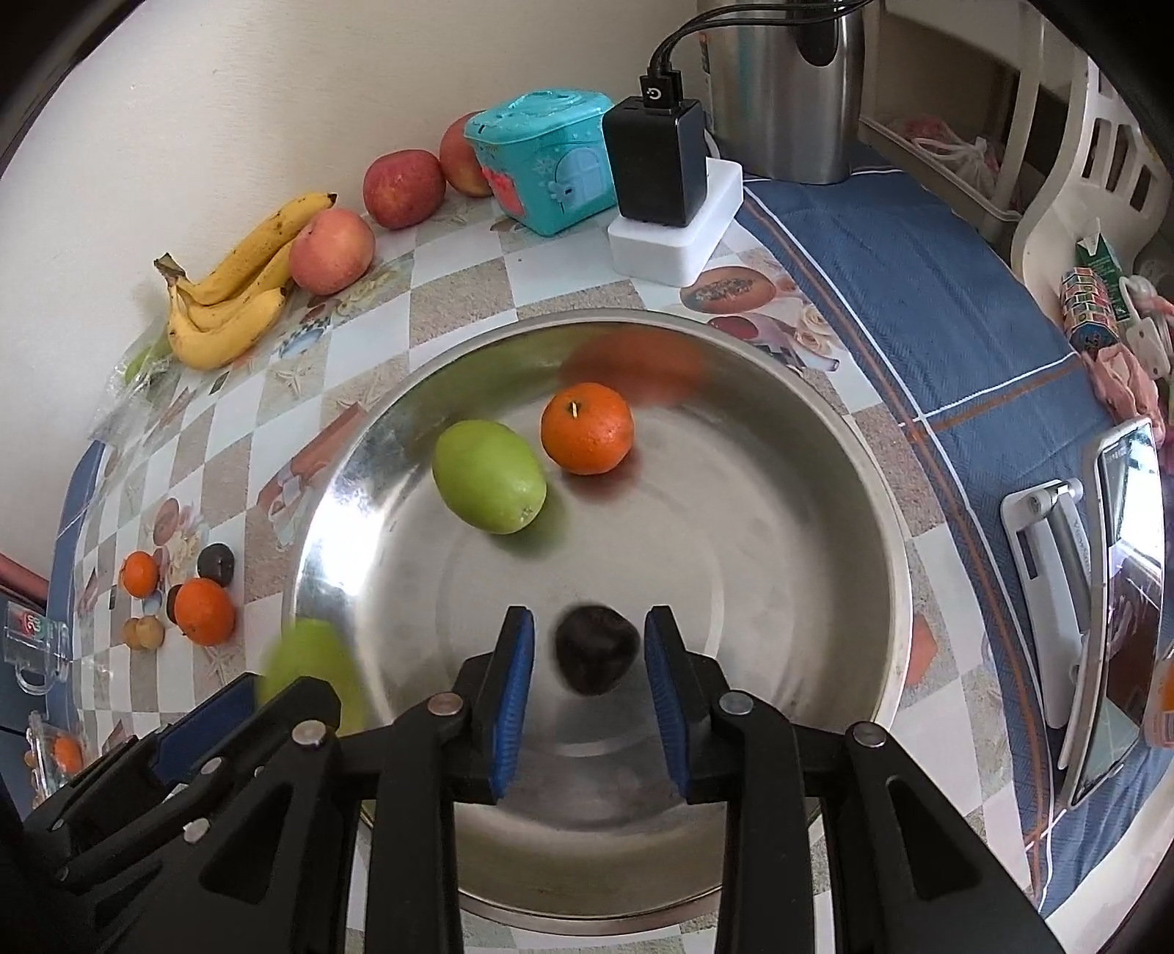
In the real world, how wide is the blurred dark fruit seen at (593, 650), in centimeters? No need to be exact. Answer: ~3 cm
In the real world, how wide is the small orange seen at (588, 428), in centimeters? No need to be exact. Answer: ~4 cm
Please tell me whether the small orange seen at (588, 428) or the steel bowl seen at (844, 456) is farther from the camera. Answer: The small orange
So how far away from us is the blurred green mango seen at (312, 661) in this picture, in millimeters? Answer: ~121 mm
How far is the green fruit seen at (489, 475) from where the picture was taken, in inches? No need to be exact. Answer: ~6 in
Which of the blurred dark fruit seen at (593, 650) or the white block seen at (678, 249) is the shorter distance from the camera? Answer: The blurred dark fruit
